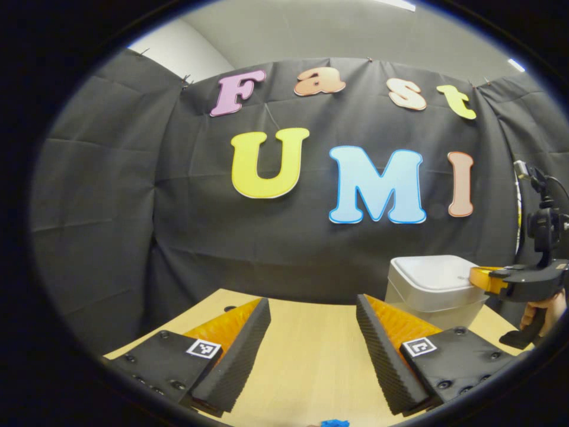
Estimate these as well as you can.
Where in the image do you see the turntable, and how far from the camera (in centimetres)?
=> I don't see any turntable in this image.
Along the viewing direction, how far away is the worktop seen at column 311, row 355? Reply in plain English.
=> The camera is 39.2cm from the worktop seen at column 311, row 355.
